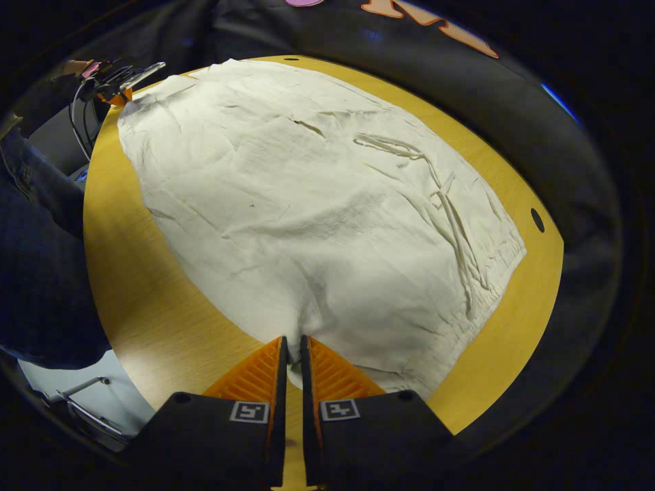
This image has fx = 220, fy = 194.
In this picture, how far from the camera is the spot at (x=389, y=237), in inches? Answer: 7.1 in
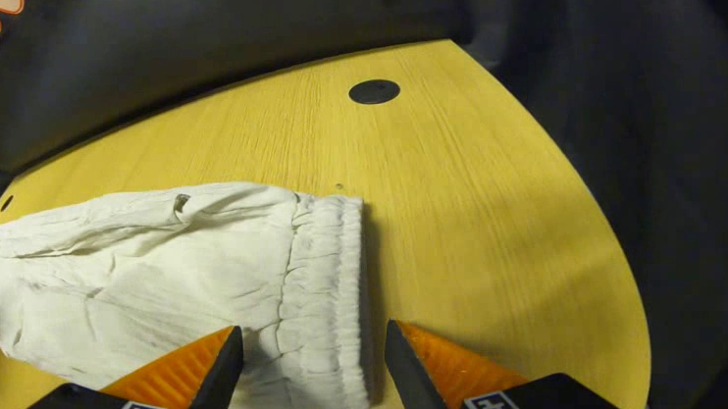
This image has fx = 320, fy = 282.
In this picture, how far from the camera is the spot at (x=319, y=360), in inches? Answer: 5.4 in
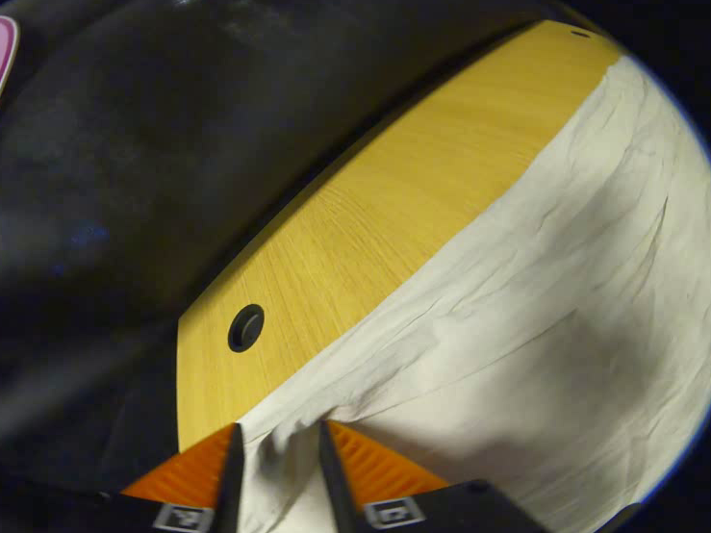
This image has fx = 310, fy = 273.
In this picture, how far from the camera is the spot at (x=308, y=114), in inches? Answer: 11.4 in
